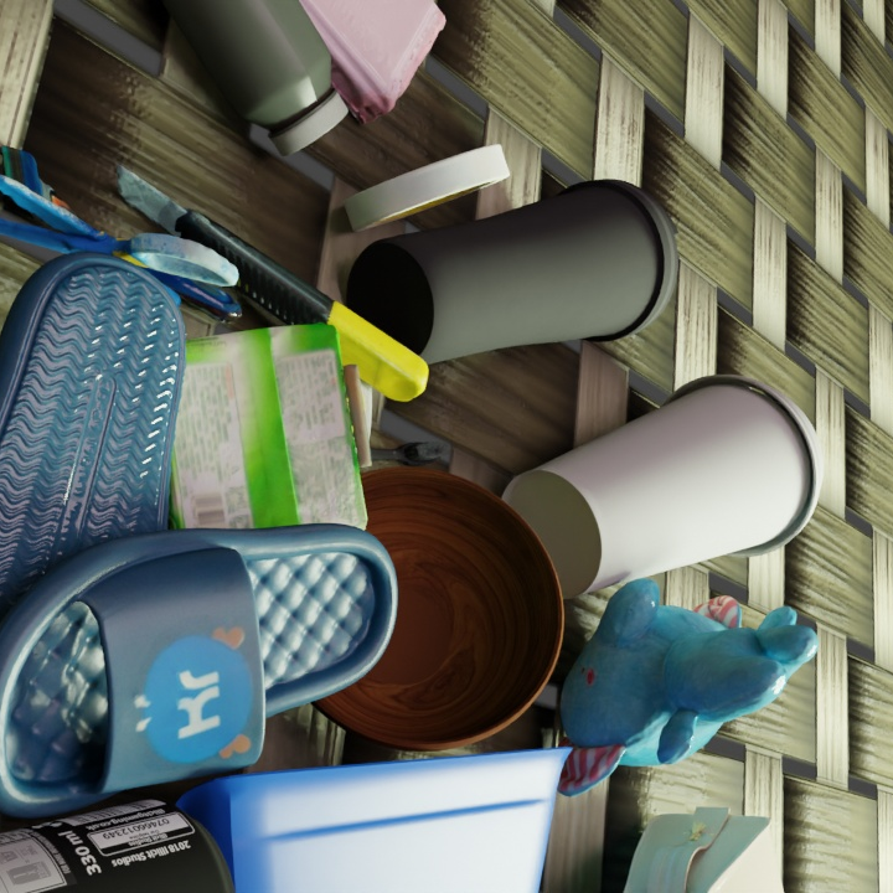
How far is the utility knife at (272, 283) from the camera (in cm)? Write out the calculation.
Edge pixels: (119, 185), (425, 391)
Real size across the line of sight ≈ 18.9 cm
Size in pixels = sqrt((425 - 119)^2 + (391 - 185)^2) = 369 px
Focal length ≈ 1140 px
Depth = focal length * real size / size in pixels = 1140 * 18.9 / 369 = 58.4 cm
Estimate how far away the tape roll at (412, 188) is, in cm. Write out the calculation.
Edge pixels: (337, 223), (506, 159)
Real size across the line of sight ≈ 10.2 cm
Size in pixels = sqrt((506 - 337)^2 + (223 - 159)^2) = 181 px
Depth = focal length * real size / size in pixels = 1140 * 10.2 / 181 = 64.2 cm
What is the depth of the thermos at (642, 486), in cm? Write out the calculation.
Edge pixels: (555, 571), (813, 429)
Real size across the line of sight ≈ 19.6 cm
Size in pixels = sqrt((813 - 555)^2 + (571 - 429)^2) = 294 px
Depth = focal length * real size / size in pixels = 1140 * 19.6 / 294 = 76.0 cm
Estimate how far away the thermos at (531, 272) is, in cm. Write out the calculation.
Edge pixels: (345, 297), (675, 249)
Real size across the line of sight ≈ 20.4 cm
Size in pixels = sqrt((675 - 345)^2 + (297 - 249)^2) = 333 px
Depth = focal length * real size / size in pixels = 1140 * 20.4 / 333 = 69.8 cm
